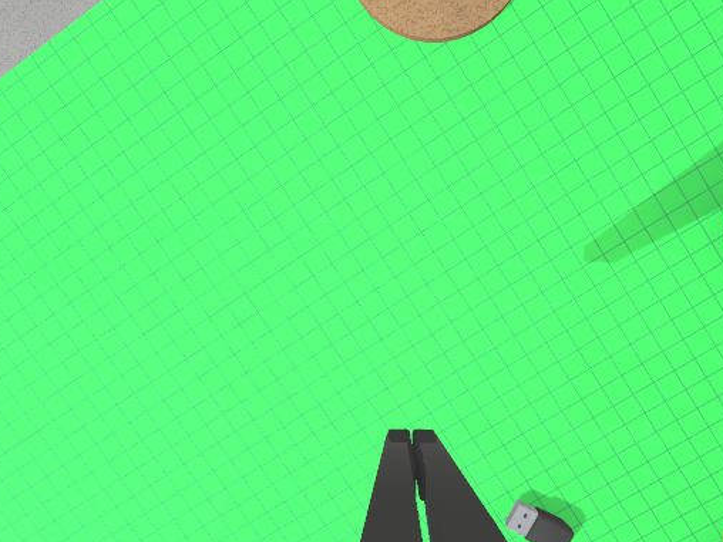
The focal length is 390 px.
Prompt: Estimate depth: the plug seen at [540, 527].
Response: Roughly 20.1cm.

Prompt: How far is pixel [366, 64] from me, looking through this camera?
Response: Roughly 21.5cm.

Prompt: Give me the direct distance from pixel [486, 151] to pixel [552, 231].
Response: Roughly 5.6cm.

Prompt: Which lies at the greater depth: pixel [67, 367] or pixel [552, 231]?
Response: Pixel [67, 367].

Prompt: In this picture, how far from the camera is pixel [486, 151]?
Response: Roughly 20.9cm.

